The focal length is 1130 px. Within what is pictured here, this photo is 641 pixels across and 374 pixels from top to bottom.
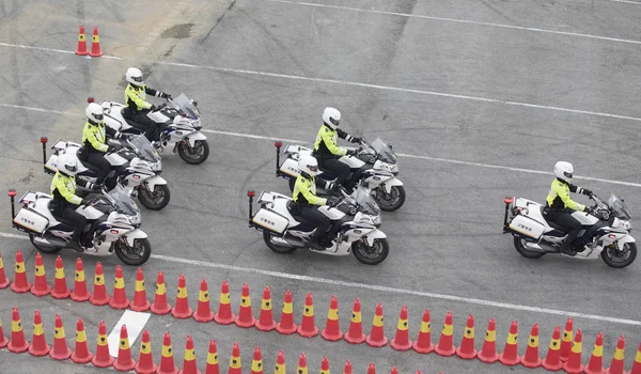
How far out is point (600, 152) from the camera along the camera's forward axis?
82.4 ft

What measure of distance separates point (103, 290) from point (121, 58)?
1086 centimetres

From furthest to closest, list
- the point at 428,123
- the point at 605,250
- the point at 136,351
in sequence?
1. the point at 428,123
2. the point at 605,250
3. the point at 136,351

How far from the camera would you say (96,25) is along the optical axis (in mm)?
29781

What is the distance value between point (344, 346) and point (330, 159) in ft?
17.3

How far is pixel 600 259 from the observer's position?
2078cm

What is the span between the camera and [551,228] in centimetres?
2041

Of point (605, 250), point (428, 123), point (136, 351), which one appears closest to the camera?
point (136, 351)

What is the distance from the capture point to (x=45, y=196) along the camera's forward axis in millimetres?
19766

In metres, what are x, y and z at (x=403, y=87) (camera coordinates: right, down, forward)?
(2.03, -2.45, 27.66)

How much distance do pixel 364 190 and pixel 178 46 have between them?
10261 millimetres

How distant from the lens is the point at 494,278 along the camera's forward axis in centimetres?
2006

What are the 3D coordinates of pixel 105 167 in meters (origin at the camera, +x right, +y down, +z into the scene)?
(-4.15, -0.38, 21.72)

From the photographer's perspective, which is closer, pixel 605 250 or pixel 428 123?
pixel 605 250

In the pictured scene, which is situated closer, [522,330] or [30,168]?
[522,330]

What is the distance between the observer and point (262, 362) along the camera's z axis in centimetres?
1709

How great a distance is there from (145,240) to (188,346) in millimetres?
3446

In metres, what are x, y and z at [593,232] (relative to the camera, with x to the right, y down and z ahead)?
(4.89, 0.81, 20.19)

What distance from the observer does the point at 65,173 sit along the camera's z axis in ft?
62.7

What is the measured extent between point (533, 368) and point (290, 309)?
392cm

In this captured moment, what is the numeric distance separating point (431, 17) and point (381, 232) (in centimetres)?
1350

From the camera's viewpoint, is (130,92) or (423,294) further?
(130,92)

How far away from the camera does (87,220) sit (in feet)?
63.6
